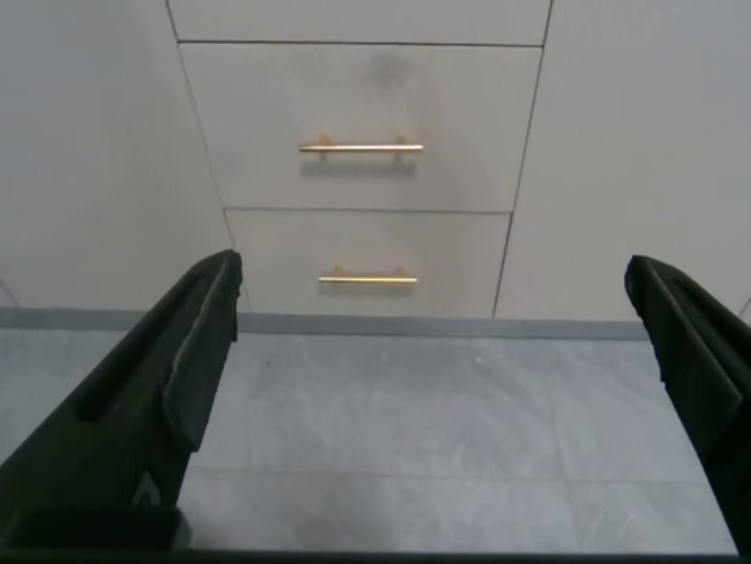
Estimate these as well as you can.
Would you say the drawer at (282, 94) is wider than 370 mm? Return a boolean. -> False
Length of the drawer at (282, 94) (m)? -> It's 0.388 m long.
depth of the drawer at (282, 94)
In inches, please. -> Roughly 23.1 in from the viewpoint.
